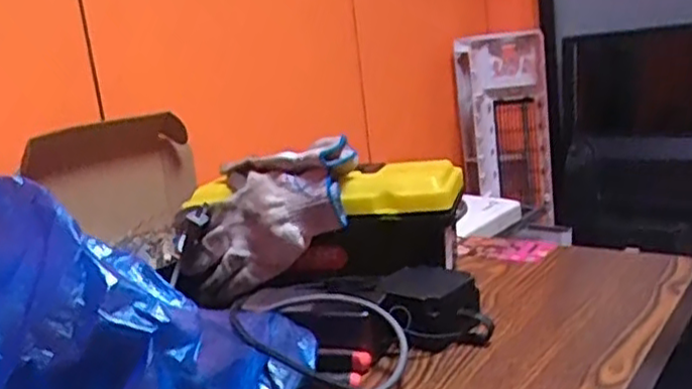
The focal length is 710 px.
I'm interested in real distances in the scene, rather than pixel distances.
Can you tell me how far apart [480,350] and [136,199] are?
0.562m

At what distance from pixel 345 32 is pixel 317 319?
3.876 feet

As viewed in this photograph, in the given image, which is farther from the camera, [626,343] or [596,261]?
[596,261]

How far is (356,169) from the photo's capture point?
72.9cm

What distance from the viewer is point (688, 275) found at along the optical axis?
684mm

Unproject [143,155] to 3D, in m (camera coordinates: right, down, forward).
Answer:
(-0.268, -0.052, 0.936)

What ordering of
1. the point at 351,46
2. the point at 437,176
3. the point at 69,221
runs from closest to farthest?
1. the point at 69,221
2. the point at 437,176
3. the point at 351,46

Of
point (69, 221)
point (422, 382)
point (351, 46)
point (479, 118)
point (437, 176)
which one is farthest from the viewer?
point (351, 46)

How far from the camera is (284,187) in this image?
72.0cm

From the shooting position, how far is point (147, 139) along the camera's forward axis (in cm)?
92.3

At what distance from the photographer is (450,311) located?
603mm

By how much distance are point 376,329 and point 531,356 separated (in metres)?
0.127

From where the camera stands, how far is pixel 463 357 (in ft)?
1.918

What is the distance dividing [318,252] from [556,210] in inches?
34.96

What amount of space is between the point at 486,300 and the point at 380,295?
0.121 m

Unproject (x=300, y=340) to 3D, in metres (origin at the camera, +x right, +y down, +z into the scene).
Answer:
(-0.037, 0.118, 0.571)

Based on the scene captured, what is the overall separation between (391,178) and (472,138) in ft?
2.741

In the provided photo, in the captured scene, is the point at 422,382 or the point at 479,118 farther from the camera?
the point at 479,118

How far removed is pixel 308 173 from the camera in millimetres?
699

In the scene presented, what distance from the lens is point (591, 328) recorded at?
61.0 cm

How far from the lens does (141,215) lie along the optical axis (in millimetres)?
978

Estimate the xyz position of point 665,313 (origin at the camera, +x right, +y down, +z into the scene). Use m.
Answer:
(0.278, 0.104, 0.615)

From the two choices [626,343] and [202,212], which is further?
[202,212]
